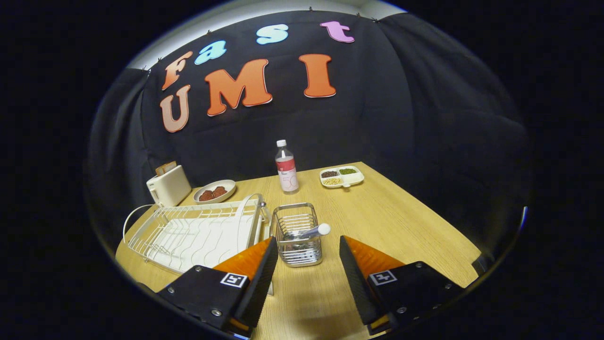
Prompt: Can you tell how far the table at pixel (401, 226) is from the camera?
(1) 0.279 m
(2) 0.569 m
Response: 1

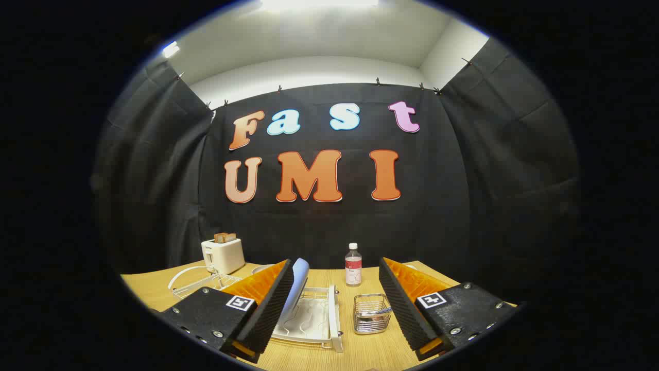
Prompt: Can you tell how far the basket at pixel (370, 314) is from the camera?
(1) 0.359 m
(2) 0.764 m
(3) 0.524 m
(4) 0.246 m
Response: 4

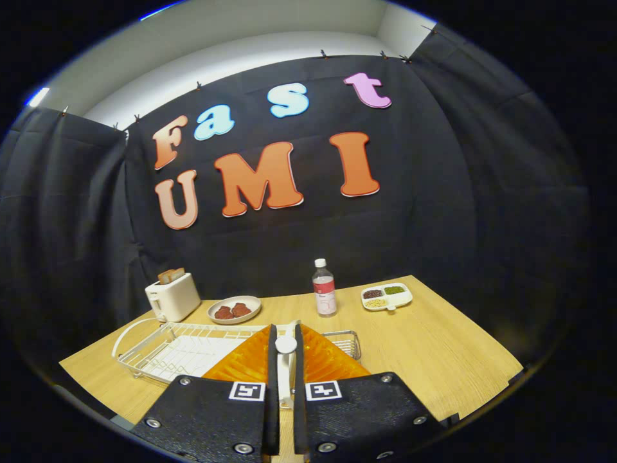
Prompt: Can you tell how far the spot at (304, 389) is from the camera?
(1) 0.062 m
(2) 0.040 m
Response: 1

